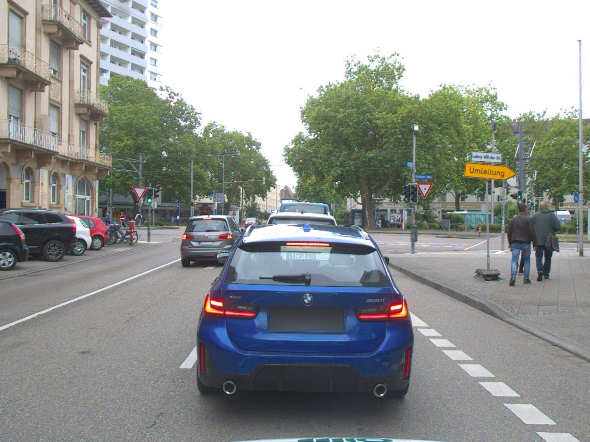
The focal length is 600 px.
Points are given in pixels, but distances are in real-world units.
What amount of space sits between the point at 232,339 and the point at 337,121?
65.5 metres

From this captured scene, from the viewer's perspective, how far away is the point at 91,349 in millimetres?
6986

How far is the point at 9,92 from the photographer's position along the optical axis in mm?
30182

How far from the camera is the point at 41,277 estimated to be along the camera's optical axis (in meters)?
16.3

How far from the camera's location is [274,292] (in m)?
4.30

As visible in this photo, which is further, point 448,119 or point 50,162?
point 448,119

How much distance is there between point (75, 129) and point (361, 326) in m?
38.5

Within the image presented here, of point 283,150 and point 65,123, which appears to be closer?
point 65,123

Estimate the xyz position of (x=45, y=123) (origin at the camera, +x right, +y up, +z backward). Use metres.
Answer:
(-14.06, 5.27, -34.03)

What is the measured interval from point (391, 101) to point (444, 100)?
8.65 m

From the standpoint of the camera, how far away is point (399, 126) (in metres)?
66.6

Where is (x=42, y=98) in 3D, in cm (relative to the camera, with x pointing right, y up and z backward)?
(-1431, 666, -3428)

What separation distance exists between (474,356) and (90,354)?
4350 millimetres

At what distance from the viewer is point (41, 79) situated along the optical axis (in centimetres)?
3176

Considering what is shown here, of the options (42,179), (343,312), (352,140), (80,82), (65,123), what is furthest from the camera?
(352,140)

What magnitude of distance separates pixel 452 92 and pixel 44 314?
230 ft

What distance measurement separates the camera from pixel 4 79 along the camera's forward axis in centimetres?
2970

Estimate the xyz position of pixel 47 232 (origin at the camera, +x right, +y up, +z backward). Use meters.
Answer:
(-8.37, -0.38, -20.43)

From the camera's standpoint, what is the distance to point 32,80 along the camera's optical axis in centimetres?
3151

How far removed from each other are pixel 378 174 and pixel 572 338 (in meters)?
64.7

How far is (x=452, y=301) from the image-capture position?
37.9 feet

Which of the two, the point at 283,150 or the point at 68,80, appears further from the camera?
the point at 283,150

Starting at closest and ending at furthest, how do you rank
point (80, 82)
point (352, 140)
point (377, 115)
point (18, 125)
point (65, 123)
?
point (18, 125) < point (65, 123) < point (80, 82) < point (377, 115) < point (352, 140)
